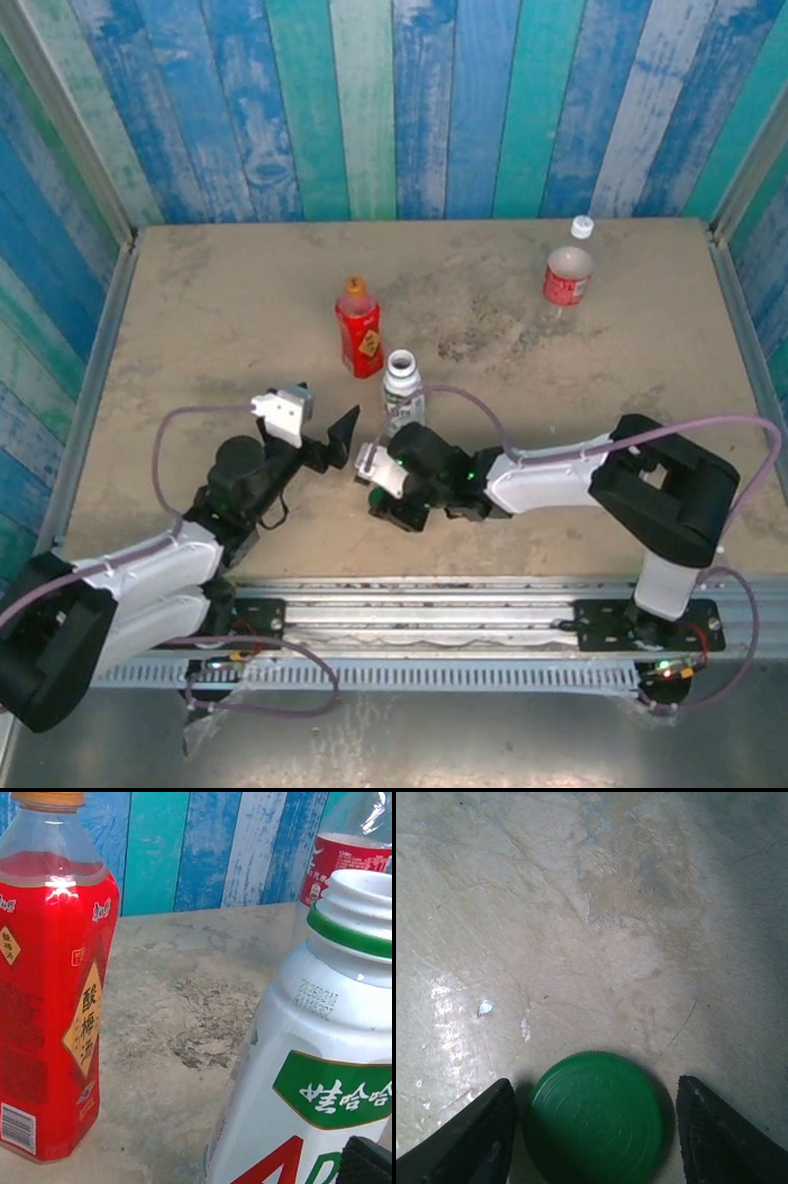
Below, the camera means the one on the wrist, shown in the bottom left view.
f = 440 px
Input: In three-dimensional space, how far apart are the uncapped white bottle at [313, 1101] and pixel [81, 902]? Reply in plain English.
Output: Straight line: 12.0 cm.
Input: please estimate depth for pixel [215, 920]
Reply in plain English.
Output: 69.6 cm.
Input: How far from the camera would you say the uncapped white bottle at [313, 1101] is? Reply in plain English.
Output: Depth: 15.3 cm.
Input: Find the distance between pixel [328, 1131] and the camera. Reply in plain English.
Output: Close to 15.7 cm.
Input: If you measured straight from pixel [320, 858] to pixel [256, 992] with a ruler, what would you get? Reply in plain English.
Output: Looks like 15.3 cm.
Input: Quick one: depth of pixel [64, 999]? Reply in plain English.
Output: Depth: 20.2 cm.
